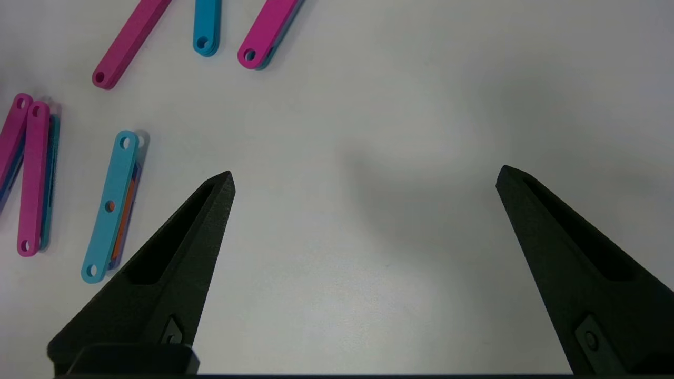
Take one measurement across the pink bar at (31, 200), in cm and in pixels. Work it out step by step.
Real size ~ 12.8 cm
Edges: (28, 256), (39, 101)
Size in the image = sqrt((39 - 28)**2 + (256 - 101)**2) = 155 px
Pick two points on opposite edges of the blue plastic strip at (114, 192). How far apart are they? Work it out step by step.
Real size ~ 11.7 cm
Edges: (91, 282), (130, 131)
Size in the image = sqrt((130 - 91)**2 + (282 - 131)**2) = 156 px
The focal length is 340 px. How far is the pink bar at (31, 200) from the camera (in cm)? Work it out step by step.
Distance = focal length * real size / size in the image = 340 * 12.8 / 155 = 28.1 cm
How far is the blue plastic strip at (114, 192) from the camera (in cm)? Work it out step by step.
Distance = focal length * real size / size in the image = 340 * 11.7 / 156 = 25.5 cm
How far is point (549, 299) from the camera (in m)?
0.094
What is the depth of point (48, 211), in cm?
28.6
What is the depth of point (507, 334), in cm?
19.8
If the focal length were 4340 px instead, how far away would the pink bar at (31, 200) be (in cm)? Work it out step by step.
Distance = focal length * real size / size in the image = 4340 * 12.8 / 155 = 358.4 cm
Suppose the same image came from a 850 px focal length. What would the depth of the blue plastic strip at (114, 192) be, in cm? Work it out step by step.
Distance = focal length * real size / size in the image = 850 * 11.7 / 156 = 63.8 cm
